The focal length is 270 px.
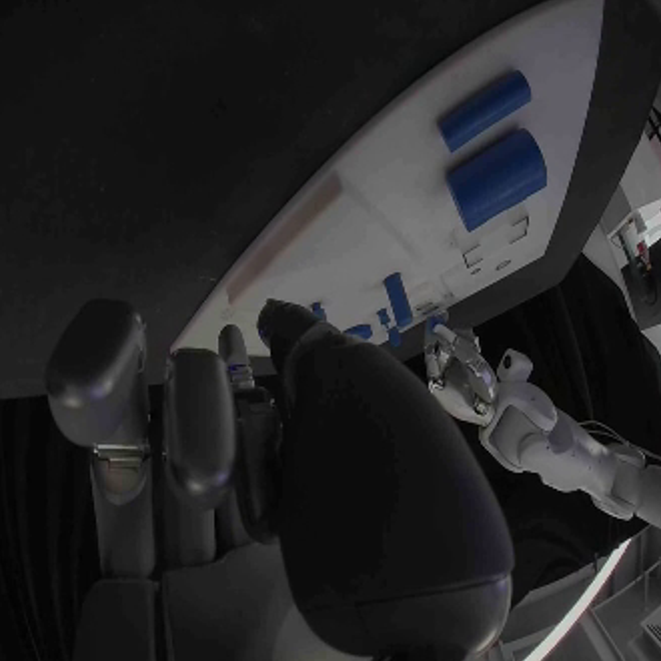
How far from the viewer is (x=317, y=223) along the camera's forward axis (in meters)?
0.149

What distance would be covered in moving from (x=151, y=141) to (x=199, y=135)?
2.2cm

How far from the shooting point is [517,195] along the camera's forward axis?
14.6cm

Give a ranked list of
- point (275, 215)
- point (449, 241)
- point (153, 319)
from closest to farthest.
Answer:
point (275, 215), point (153, 319), point (449, 241)

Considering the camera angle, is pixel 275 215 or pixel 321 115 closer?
pixel 321 115

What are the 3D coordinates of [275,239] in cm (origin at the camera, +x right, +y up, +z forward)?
(-3.3, 4.6, 16.3)

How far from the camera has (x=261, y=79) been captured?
93mm

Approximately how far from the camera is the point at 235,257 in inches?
7.19

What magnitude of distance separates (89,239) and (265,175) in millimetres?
105

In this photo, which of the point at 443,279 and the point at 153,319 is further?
the point at 443,279

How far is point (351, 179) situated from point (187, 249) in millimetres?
107

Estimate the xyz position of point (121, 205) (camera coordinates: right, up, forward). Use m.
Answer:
(-0.105, 0.056, 0.108)

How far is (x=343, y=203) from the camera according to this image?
0.143 meters

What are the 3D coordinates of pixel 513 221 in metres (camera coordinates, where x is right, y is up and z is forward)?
(0.160, 0.080, 0.203)

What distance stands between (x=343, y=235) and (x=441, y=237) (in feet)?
0.393

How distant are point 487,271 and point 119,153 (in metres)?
0.390

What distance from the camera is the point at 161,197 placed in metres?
0.117

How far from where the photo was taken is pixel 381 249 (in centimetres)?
19.9

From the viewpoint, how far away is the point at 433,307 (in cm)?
40.6

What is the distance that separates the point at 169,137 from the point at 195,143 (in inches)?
0.48

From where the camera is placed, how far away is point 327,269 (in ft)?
0.646

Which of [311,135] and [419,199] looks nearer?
[311,135]

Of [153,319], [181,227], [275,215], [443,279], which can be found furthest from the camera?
[443,279]
